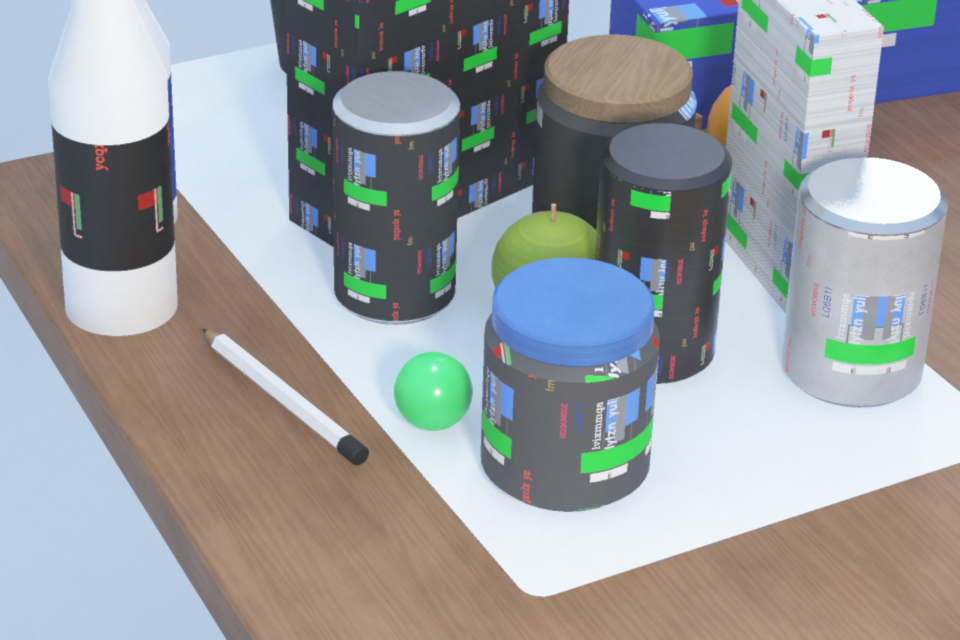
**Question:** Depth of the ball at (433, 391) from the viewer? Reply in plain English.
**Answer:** Approximately 124 cm.

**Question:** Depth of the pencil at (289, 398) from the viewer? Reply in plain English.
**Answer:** Approximately 127 cm.

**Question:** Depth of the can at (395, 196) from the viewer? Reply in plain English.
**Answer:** Approximately 130 cm.

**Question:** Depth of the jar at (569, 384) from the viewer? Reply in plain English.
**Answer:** Approximately 117 cm.

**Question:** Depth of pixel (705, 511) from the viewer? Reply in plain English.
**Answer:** Approximately 122 cm.

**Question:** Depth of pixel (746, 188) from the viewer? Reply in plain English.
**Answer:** Approximately 139 cm.

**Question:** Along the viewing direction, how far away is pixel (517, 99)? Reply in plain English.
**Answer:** Estimated at 144 cm.

